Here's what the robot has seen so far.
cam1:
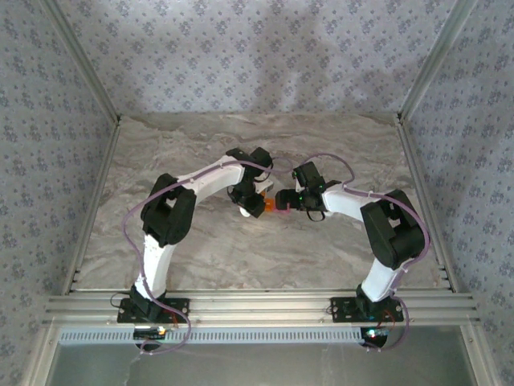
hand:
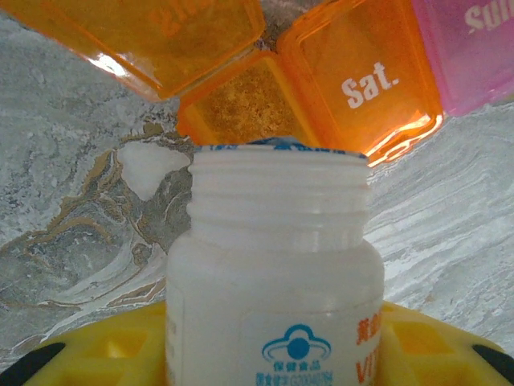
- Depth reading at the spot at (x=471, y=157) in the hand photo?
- Approximately 109 mm.
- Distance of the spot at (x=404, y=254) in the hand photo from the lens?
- The depth is 125 mm.
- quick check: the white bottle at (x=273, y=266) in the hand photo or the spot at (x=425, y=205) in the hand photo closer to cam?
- The white bottle at (x=273, y=266) in the hand photo is in front.
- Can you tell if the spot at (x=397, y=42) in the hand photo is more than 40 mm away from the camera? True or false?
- true
